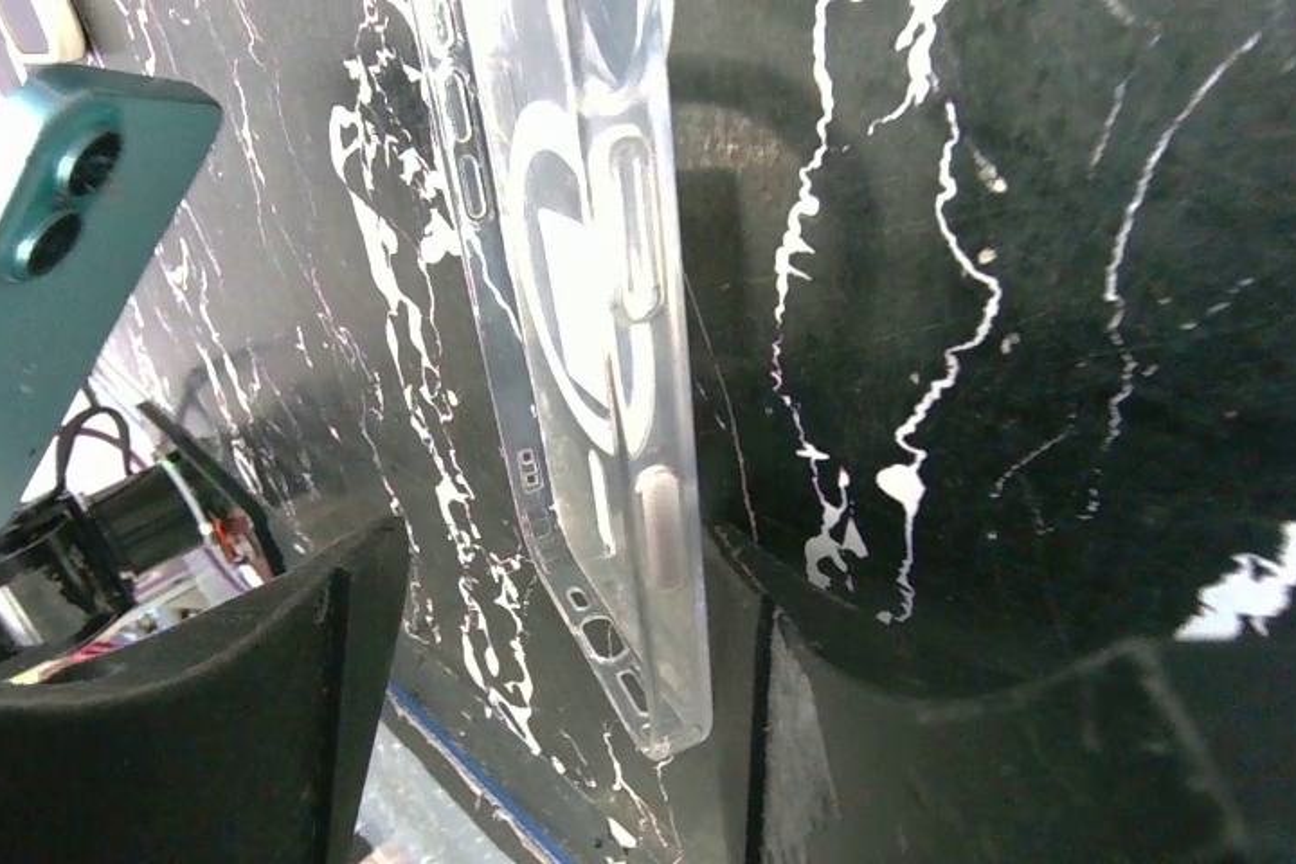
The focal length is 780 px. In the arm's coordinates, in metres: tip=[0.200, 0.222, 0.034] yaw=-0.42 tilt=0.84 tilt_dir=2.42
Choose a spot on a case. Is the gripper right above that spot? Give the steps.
Case: at (544, 67)
Spot straight below the gripper: (592, 501)
Offset right in the picture ≈ -0.015 m
Offset up in the picture ≈ 0.078 m
Picture right, in the arm's axes = (cos(yaw), sin(yaw)) = (cos(-0.42), sin(-0.42)) = (0.913, -0.408)
Picture up, in the arm's axes = (-sin(yaw), cos(yaw)) = (0.408, 0.913)
Move = offset right · picture right + offset up · picture up = -0.015 · (0.913, -0.408) + 0.078 · (0.408, 0.913) = (0.018, 0.077) m
Goal = tip + move = (0.200, 0.222) + (0.018, 0.077) = (0.218, 0.299) m
Length of the move = √(0.018² + 0.077²) = 0.079 m
Lined up (within 0.02 m)? 0.079 ≥ 0.02, so no
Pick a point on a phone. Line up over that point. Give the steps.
Phone: at (99, 135)
Spot straight below the gripper: (592, 501)
Offset right in the picture ≈ -0.084 m
Offset up in the picture ≈ 0.063 m
Picture right, in the arm's axes = (cos(yaw), sin(yaw)) = (cos(-0.42), sin(-0.42)) = (0.913, -0.408)
Picture up, in the arm's axes = (-sin(yaw), cos(yaw)) = (0.408, 0.913)
Move = offset right · picture right + offset up · picture up = -0.084 · (0.913, -0.408) + 0.063 · (0.408, 0.913) = (-0.051, 0.092) m
Goal = tip + move = (0.200, 0.222) + (-0.051, 0.092) = (0.149, 0.314) m
Length of the move = √((-0.051)² + 0.092²) = 0.105 m
Lined up to begin with (within 0.02 m)? 0.105 ≥ 0.02, so no
